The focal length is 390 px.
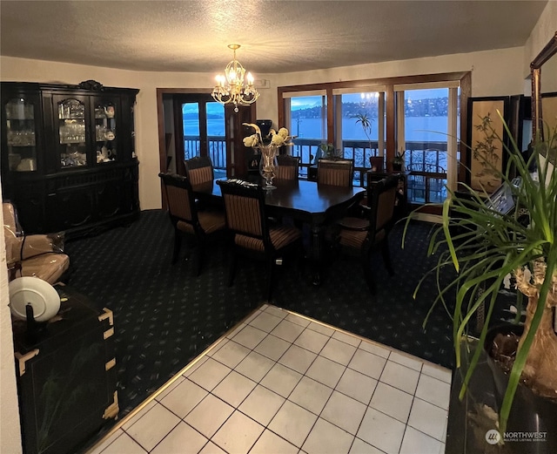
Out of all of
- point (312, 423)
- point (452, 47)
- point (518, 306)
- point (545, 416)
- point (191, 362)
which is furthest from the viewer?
point (452, 47)

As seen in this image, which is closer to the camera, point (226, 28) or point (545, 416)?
point (545, 416)

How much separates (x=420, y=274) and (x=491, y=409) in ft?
9.35

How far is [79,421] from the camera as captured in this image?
1.82 metres

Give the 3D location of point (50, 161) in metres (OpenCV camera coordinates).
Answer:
(-2.69, -0.77, 4.57)

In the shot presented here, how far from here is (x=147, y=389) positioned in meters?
2.24

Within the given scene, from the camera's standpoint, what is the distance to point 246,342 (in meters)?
2.68

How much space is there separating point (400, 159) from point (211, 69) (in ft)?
9.94

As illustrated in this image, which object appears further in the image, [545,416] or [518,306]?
[518,306]

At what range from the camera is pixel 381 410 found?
204 cm

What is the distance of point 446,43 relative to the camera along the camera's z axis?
13.8 feet

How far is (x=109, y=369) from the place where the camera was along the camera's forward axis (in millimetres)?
1962

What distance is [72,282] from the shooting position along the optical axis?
3.65m

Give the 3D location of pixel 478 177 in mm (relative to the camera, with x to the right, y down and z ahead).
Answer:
(2252, -559, 4379)

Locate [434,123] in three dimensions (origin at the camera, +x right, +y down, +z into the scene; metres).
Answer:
(2.15, -1.43, 5.35)

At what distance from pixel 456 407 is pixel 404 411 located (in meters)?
1.04

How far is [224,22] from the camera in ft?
10.2

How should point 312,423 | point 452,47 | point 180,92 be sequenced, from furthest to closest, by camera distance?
point 180,92 → point 452,47 → point 312,423

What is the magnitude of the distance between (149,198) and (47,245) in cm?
326

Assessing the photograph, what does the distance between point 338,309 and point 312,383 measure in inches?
37.2

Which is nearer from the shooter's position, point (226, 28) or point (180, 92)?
point (226, 28)

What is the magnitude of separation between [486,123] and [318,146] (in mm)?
2762

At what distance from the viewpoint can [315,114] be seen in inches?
252
